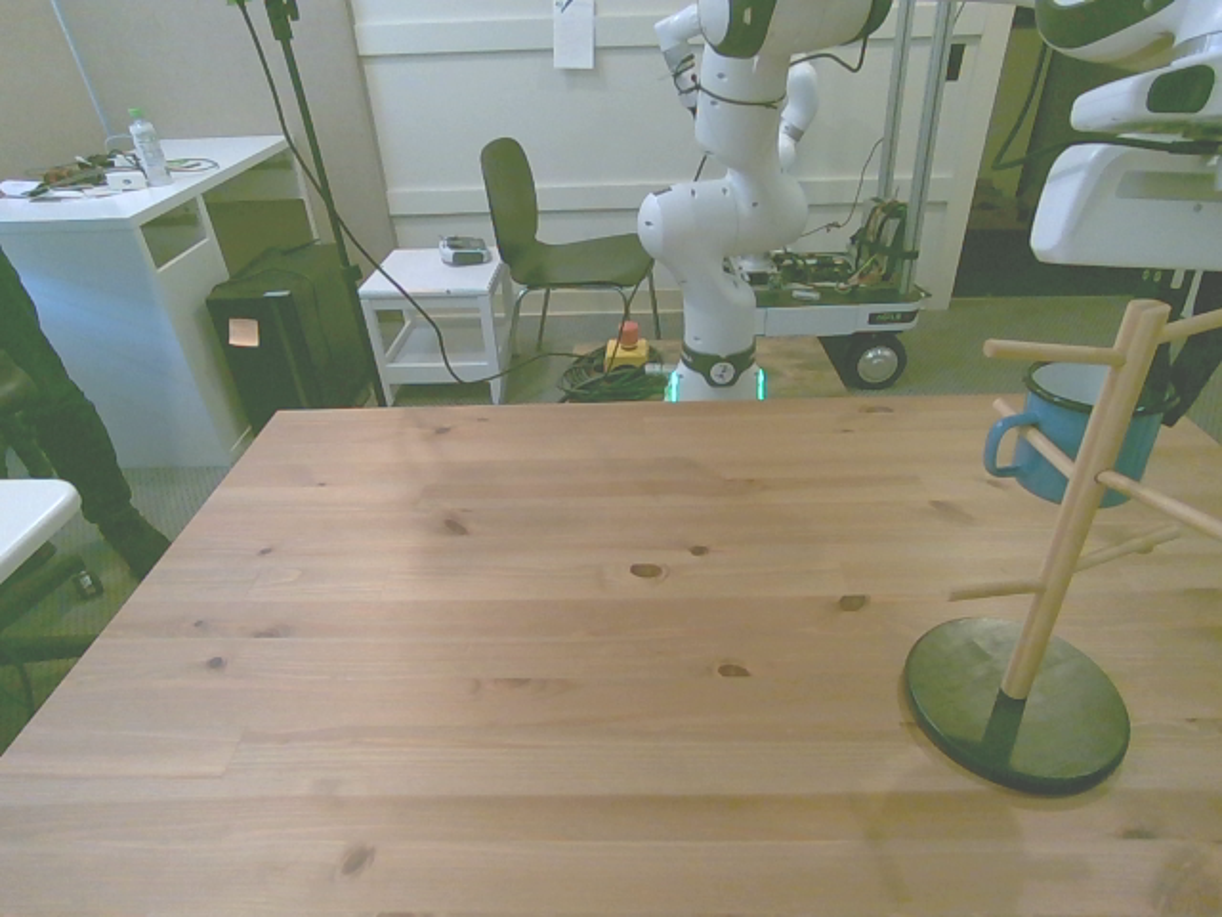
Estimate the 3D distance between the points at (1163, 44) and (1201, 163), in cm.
10.8
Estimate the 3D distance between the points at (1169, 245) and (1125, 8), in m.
0.145
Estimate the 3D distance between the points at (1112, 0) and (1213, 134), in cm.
10.2
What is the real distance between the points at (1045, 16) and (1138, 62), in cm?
7.4
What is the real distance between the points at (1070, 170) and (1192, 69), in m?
0.070
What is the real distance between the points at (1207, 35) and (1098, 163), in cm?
9.0
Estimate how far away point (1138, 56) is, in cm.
48.6
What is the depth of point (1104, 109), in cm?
42.6
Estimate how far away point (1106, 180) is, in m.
0.432
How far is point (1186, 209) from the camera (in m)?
0.434
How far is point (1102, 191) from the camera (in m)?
0.435
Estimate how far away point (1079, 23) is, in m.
0.466
